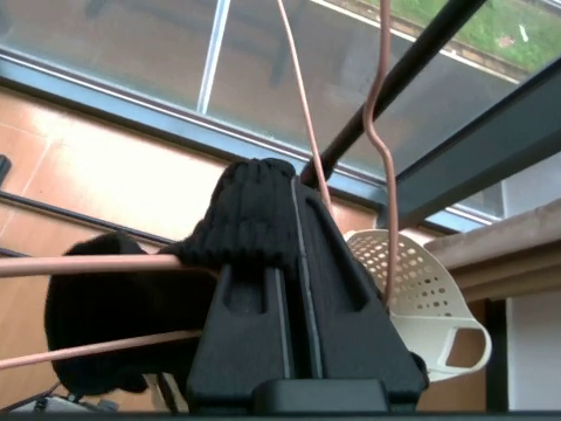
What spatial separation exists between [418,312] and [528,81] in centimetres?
67.7

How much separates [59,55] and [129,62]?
25.0 cm

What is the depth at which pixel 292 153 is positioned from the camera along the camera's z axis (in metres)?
1.38

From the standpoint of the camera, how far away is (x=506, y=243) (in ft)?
3.50

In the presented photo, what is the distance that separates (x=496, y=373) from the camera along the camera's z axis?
1335 mm

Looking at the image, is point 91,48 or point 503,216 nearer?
point 91,48

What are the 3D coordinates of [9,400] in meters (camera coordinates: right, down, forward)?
(-0.695, 0.489, 0.904)

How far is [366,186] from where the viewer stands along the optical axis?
1434 millimetres

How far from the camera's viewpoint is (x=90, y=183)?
3.765ft

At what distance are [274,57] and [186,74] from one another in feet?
0.96

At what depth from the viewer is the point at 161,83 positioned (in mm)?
1192

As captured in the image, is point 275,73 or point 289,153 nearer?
point 275,73

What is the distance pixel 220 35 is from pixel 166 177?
0.49m

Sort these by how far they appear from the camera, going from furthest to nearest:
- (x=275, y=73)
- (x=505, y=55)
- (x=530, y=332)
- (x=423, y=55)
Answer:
1. (x=530, y=332)
2. (x=275, y=73)
3. (x=505, y=55)
4. (x=423, y=55)

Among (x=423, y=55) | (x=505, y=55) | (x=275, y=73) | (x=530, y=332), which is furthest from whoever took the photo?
(x=530, y=332)

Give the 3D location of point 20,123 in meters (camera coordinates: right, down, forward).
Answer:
(-0.837, -0.281, 1.138)

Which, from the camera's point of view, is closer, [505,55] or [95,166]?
[505,55]

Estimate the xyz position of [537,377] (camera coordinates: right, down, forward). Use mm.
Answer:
(785, 512, 1212)

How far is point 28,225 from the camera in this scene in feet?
3.44

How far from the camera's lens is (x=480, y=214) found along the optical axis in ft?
4.94

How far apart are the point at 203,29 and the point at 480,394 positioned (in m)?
1.48

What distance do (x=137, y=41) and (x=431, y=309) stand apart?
1.15 meters

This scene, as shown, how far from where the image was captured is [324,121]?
1.22 meters
